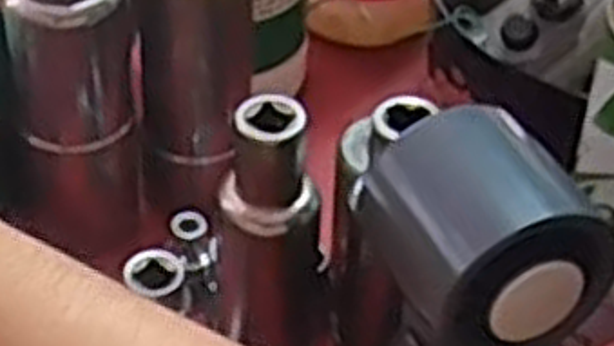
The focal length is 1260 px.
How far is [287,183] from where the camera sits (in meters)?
0.445

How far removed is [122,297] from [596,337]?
230 millimetres

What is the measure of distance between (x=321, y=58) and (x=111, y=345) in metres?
0.336

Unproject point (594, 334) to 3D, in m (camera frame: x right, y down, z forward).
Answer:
(0.116, 0.065, 0.527)

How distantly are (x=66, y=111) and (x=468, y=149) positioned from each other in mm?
202

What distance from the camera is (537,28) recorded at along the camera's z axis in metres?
0.501

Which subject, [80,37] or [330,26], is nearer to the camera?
[80,37]

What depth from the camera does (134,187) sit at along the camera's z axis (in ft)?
1.917

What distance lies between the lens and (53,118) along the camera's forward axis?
0.521 metres

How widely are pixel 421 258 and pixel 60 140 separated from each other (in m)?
0.208

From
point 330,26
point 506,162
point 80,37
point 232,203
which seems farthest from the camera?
point 330,26

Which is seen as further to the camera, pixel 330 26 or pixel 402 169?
pixel 330 26

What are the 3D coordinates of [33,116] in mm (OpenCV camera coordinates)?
(-114, -23, 519)

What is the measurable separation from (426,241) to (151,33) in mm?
205

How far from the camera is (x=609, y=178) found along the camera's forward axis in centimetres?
47.2

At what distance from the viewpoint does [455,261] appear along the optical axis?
0.368 metres

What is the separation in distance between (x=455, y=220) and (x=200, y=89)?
0.670 feet

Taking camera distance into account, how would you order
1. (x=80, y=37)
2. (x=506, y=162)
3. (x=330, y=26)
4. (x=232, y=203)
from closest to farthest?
(x=506, y=162) → (x=232, y=203) → (x=80, y=37) → (x=330, y=26)

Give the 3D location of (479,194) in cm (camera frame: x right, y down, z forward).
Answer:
(5.0, 0.6, 37.5)

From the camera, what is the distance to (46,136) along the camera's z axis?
1.720 feet

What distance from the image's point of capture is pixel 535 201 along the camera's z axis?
14.32 inches

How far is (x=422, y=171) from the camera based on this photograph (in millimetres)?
391
